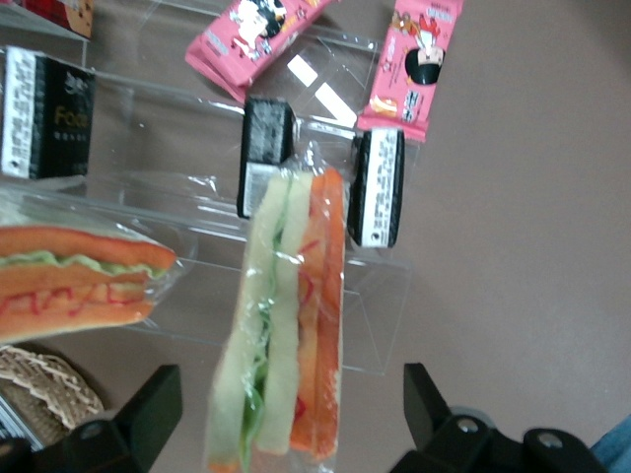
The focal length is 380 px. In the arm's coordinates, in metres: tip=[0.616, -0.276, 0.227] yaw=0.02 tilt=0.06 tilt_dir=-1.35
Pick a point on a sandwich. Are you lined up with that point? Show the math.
Sandwich: at (287, 326)
Where the gripper would land: (296, 362)
Error right in the picture ≈ -0.005 m
Error up in the picture ≈ 0.011 m
Picture right, in the arm's axes = (cos(yaw), sin(yaw)) = (cos(0.02), sin(0.02)) = (1.000, 0.020)
Picture up, in the arm's axes = (-sin(yaw), cos(yaw)) = (-0.020, 1.000)
Move = error right · picture right + error up · picture up = -0.005 · (1.000, 0.020) + 0.011 · (-0.020, 1.000) = (-0.005, 0.011) m
Target = tip + move = (0.616, -0.276) + (-0.005, 0.011) = (0.611, -0.265) m
Length of the move = √((-0.005)² + 0.011²) = 0.012 m
Lined up (within 0.02 m)? 0.012 < 0.02, so yes
